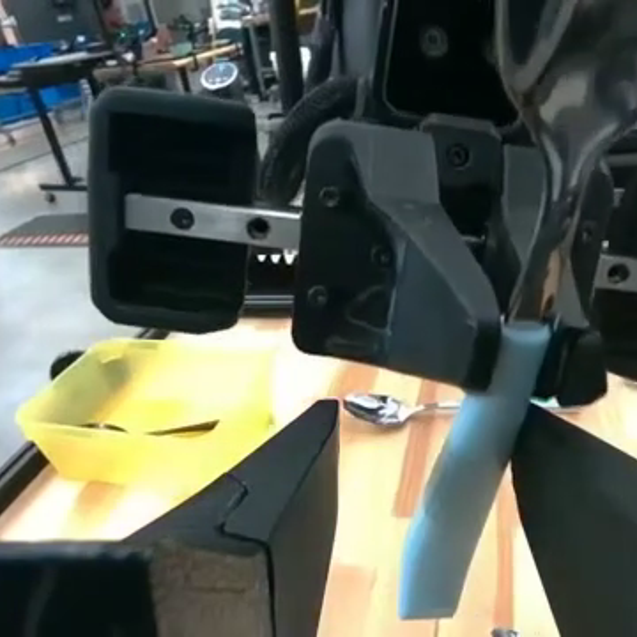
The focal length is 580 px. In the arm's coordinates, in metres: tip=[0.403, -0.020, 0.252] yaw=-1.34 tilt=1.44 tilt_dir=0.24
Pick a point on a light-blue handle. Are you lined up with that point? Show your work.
Light-blue handle: pixel (471, 460)
Where the gripper would land if lowered vertically: (426, 423)
Error right in the image ≈ 0.006 m
Error up in the image ≈ -0.012 m
Image right, in the arm's axes = (cos(yaw), sin(yaw)) = (cos(-1.34), sin(-1.34)) = (0.229, -0.973)
Image up, in the arm's axes = (-sin(yaw), cos(yaw)) = (0.973, 0.229)
Move = error right × image right + error up × image up = 0.006 × (0.229, -0.973) + (-0.012) × (0.973, 0.229) = (-0.010, -0.009) m
Goal = tip + move = (0.403, -0.020) + (-0.010, -0.009) = (0.393, -0.029) m
Length of the move = √((-0.010)² + (-0.009)²) = 0.013 m
Lined up (within 0.02 m)? 0.013 < 0.02, so yes
